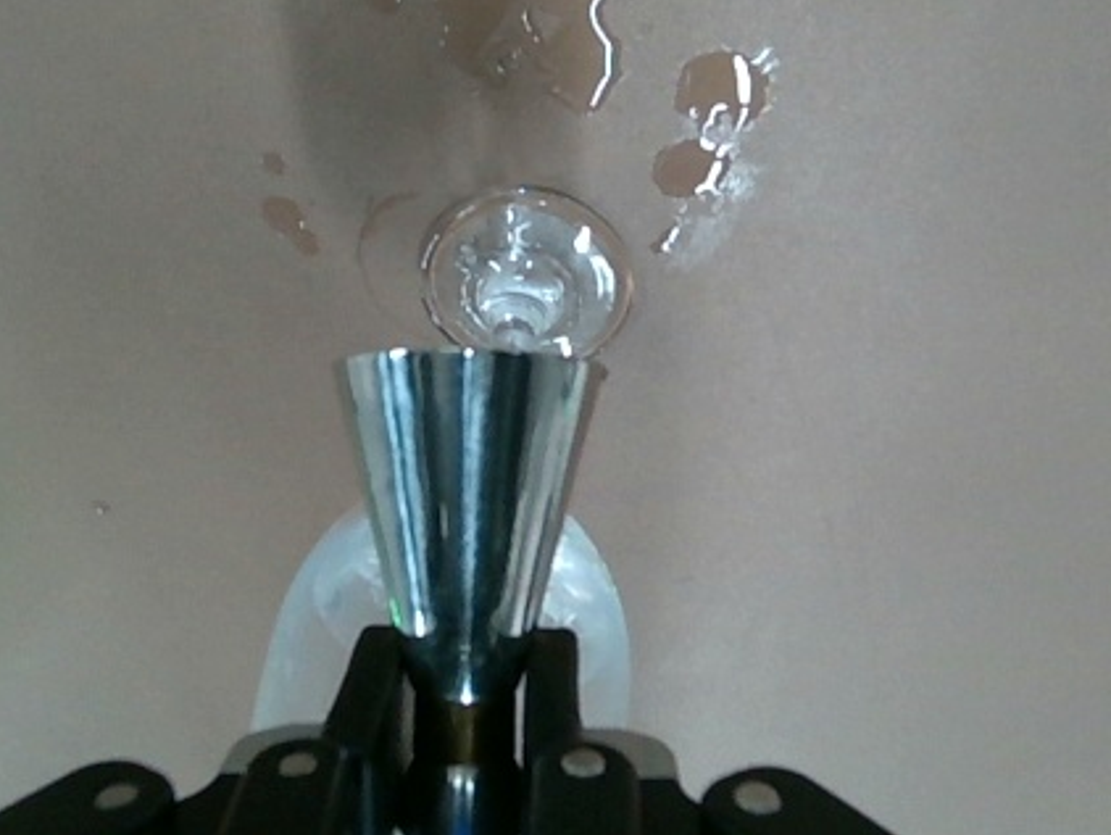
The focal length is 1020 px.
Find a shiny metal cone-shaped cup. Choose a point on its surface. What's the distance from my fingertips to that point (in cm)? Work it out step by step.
Where the fingertips would meet: at (465, 729), depth ~ 16.4 cm
Shiny metal cone-shaped cup: at (464, 435), depth ~ 13.5 cm
Ahead = object depth - fingertip depth = 13.5 - 16.4 = -2.9 cm
Right of the fingertips ~ 0.2 cm
Down from the fingertips ~ -5.0 cm
Total distance = sqrt(ahead**2 + right**2 + down**2) = sqrt((-2.9)**2 + 0.2**2 + (-5.0)**2) = 5.8 cm
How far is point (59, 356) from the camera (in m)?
0.374
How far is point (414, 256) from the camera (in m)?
0.327
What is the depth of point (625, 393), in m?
0.353
